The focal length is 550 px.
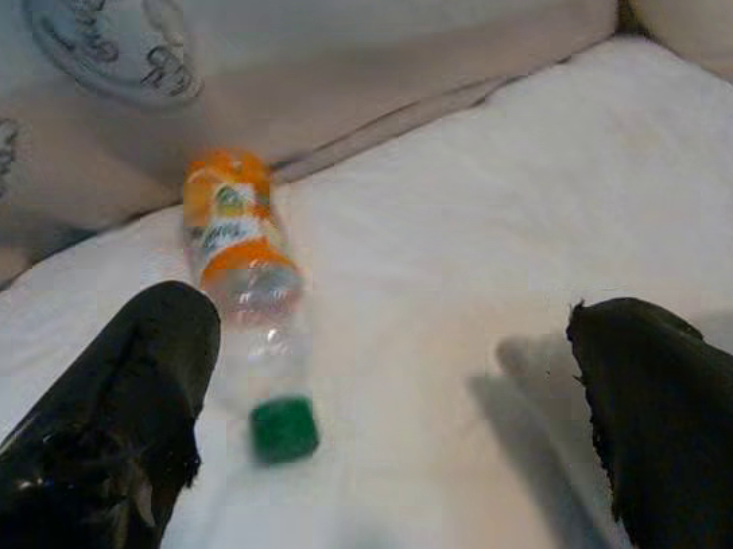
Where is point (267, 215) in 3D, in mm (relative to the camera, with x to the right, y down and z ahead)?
(-57, -33, 311)

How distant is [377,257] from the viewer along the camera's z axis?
376mm

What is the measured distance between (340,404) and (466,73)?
0.43 m

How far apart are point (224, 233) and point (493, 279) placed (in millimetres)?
191

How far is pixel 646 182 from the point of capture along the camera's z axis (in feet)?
1.81

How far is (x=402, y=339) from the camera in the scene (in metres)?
0.33

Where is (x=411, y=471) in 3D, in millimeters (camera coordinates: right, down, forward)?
(22, 96, 270)

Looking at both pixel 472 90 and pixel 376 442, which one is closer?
pixel 376 442

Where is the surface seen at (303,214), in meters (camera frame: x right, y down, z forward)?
(-0.045, -0.042, 0.392)

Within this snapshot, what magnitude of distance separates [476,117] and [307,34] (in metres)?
0.23

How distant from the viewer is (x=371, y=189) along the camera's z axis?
0.43 meters

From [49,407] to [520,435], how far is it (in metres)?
0.27

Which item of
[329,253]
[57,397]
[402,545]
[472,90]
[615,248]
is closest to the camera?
[57,397]

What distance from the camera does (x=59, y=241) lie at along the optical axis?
32.5cm

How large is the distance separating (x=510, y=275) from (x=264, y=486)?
0.753 ft

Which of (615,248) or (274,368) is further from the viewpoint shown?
(615,248)

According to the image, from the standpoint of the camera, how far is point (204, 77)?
0.34m

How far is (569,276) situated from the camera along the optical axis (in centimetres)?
41.2

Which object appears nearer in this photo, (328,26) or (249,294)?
(249,294)

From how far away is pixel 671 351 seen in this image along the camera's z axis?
78 millimetres

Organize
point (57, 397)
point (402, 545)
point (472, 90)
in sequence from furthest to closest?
point (472, 90)
point (402, 545)
point (57, 397)

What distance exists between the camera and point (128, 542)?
2.56 inches

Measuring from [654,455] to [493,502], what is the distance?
0.21 meters
